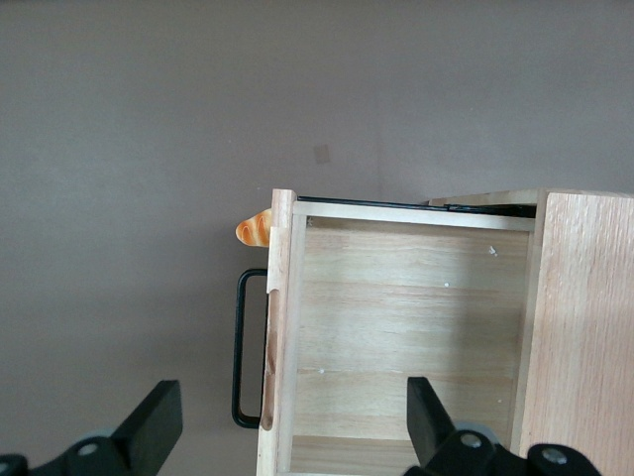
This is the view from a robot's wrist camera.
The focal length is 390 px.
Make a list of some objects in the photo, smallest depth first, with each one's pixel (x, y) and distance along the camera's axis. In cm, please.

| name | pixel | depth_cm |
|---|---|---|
| wooden drawer cabinet | [279, 344] | 34.5 |
| croissant | [255, 230] | 60.9 |

